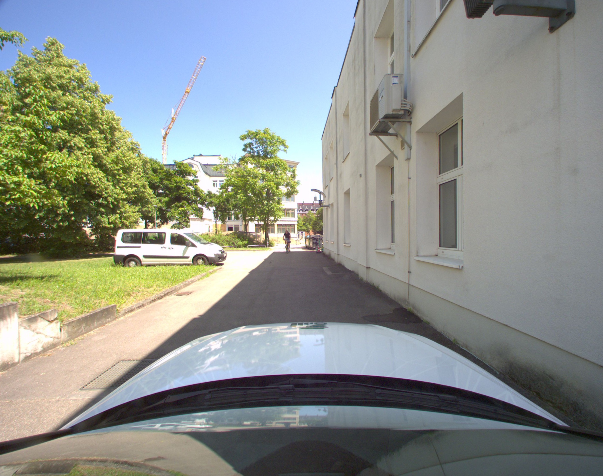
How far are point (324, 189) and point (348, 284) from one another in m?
10.5

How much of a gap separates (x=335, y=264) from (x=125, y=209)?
15618 mm

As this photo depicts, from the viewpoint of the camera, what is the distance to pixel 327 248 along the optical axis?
15.0 metres

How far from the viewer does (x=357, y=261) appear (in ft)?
24.7

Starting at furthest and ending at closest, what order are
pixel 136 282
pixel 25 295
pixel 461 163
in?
pixel 136 282 → pixel 25 295 → pixel 461 163

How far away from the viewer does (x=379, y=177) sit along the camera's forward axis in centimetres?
622

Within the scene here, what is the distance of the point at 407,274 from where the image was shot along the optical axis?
443cm

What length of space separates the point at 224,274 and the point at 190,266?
2.21 metres

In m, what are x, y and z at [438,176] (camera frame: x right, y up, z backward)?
(2.38, 1.06, -4.06)

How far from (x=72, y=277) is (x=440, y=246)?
925 centimetres

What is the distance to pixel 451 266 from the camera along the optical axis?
309cm

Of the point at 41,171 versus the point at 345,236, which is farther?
the point at 345,236

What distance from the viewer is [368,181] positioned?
6616mm

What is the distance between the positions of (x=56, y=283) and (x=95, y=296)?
4.53 ft

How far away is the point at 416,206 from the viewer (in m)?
4.20

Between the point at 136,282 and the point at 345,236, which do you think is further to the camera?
the point at 345,236

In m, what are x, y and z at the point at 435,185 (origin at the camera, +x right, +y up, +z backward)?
(2.39, 0.93, -4.14)

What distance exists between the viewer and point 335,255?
457 inches

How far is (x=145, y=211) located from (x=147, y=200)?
115 cm

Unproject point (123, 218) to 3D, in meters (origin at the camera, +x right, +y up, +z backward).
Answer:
(-13.07, 1.28, -16.18)

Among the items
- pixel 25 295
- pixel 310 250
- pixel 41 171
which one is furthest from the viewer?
pixel 310 250

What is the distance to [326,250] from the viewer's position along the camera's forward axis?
15641mm

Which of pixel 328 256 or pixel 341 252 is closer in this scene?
pixel 341 252
